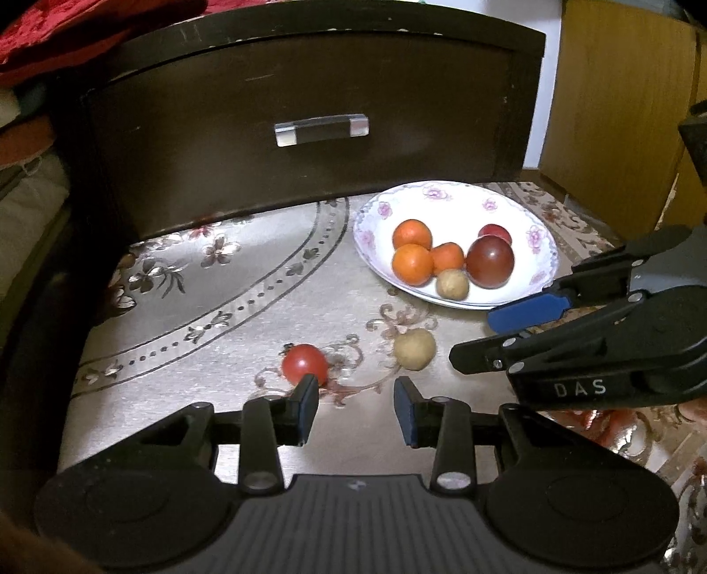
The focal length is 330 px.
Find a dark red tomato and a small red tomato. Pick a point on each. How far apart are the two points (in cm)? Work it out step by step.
Dark red tomato: at (489, 258), depth ~ 23.3 cm
Small red tomato: at (303, 359), depth ~ 19.4 cm
Offset across the image ~ 15.0 cm
Depth offset = 23.3 - 19.4 = 3.9 cm
Total distance = sqrt(offset across the image**2 + depth offset**2) = sqrt(15.0**2 + 3.9**2) = 15.5 cm
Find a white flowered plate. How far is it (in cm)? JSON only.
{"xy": [455, 210], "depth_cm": 31.9}
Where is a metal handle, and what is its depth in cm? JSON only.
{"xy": [342, 126], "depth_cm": 27.8}
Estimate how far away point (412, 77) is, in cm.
26.8
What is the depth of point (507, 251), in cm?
23.2
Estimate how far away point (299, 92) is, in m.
0.26
